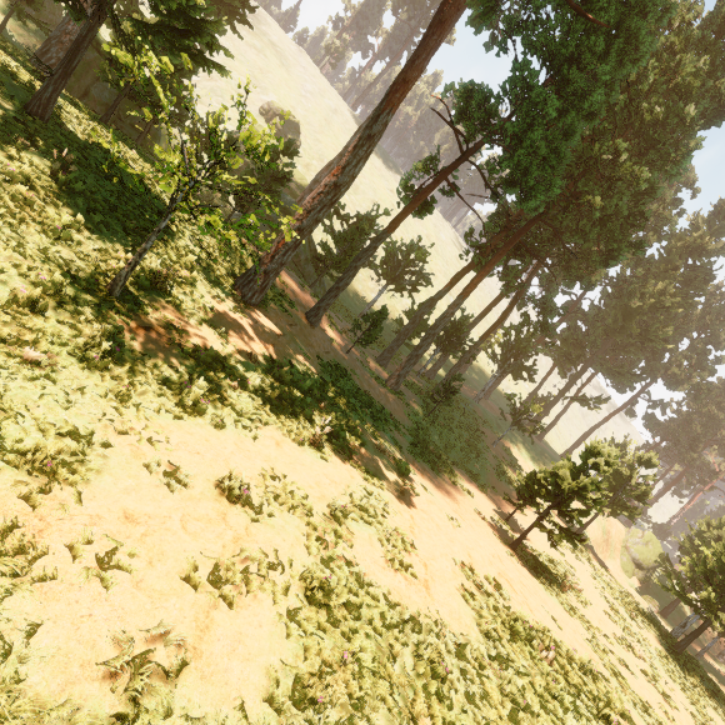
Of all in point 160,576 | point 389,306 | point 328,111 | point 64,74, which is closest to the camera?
point 160,576

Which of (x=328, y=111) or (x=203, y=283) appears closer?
(x=203, y=283)

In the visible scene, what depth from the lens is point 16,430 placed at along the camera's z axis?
543 cm

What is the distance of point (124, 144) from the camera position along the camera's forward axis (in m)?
17.5

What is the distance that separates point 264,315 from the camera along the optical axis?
16.3 m

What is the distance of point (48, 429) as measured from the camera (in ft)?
18.9

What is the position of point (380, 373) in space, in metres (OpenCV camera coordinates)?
(1.30, 0.78, 28.57)

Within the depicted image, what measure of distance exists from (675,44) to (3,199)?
31.2m

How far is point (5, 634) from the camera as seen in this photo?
349cm

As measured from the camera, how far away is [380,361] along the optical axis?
101 ft

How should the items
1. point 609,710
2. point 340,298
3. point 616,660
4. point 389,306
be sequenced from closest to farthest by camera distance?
point 609,710
point 616,660
point 340,298
point 389,306

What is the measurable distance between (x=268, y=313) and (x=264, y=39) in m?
73.2

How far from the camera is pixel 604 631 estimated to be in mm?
16401

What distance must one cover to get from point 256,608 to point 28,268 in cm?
786

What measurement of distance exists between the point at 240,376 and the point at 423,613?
738 cm

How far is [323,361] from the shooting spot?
18.1m

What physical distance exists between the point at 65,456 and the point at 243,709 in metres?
3.91

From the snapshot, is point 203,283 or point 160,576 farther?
point 203,283

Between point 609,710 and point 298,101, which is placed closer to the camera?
point 609,710

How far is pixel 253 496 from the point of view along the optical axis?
746 centimetres

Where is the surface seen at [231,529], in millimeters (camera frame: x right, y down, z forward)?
(-2054, 2632, 6311)

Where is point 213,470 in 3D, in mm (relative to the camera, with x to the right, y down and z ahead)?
(-2750, 1998, 7405)

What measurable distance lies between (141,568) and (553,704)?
823 centimetres
